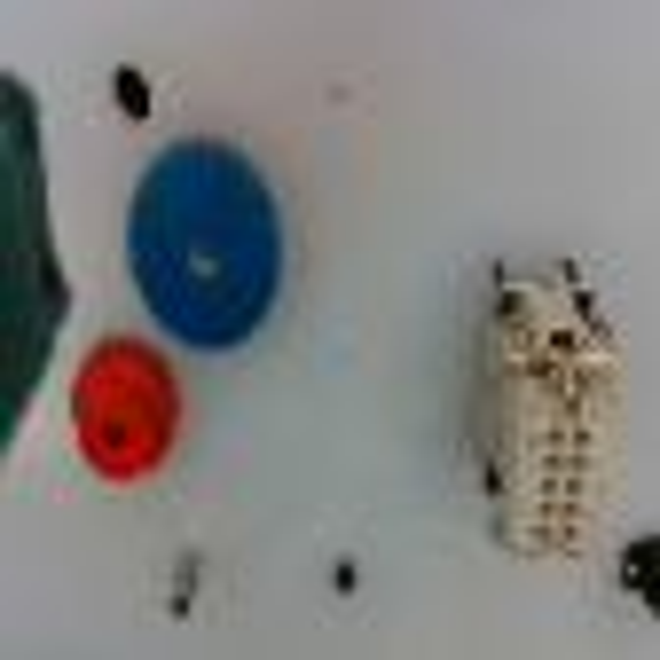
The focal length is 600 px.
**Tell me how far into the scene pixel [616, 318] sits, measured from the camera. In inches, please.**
Around 9.8 in.

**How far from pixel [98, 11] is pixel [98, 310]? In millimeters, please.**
Around 137 mm.

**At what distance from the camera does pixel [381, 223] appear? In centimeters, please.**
Around 24.5 cm.

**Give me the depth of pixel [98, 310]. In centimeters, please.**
Around 27.5 cm.

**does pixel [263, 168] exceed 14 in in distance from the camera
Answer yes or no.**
No.

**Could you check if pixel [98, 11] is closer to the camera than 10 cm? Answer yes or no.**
No.

